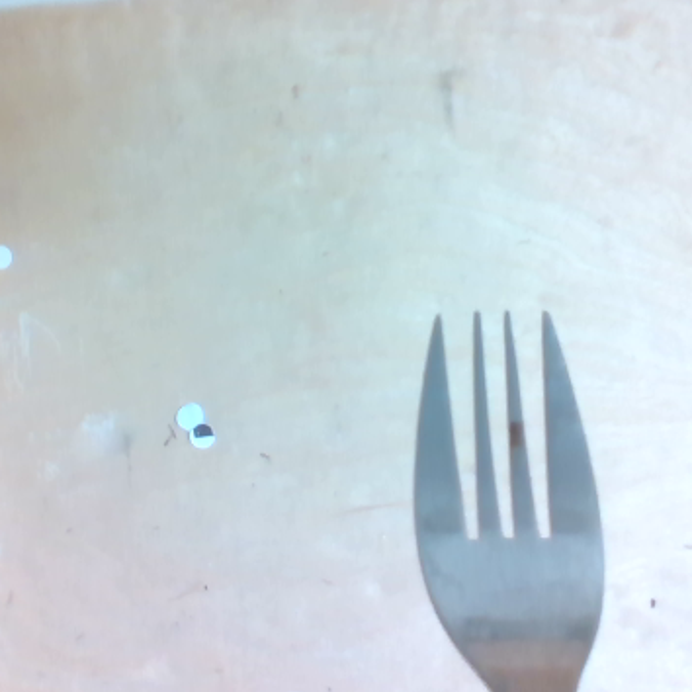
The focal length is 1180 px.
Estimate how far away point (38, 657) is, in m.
0.382
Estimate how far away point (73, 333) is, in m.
0.393
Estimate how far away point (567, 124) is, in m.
0.394
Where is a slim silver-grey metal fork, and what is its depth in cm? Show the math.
Pixel: (513, 562)
Endpoints: (415, 524), (601, 524)
Size in pixels = 601 - 415 = 186 px
True size ≈ 5.9 cm
Distance = focal length * true size / size in pixels = 1180 * 5.9 / 186 = 37.4 cm
